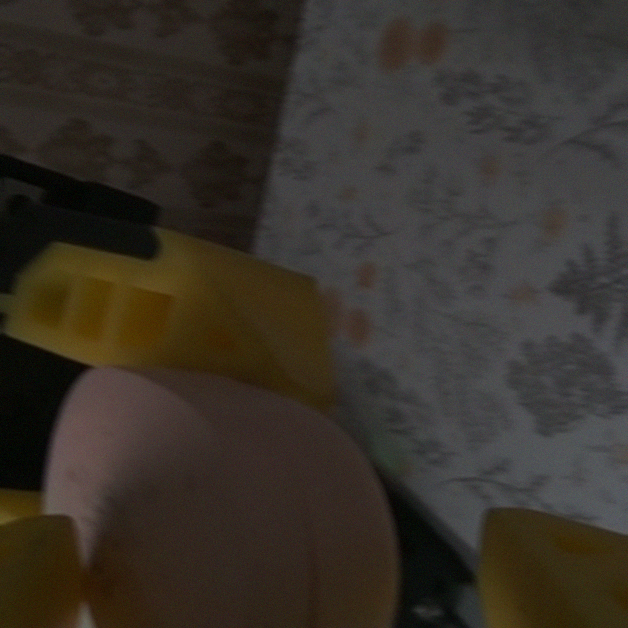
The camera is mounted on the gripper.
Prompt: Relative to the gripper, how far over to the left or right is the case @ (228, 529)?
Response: 0.006 m to the left

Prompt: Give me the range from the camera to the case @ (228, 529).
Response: 0.078 m

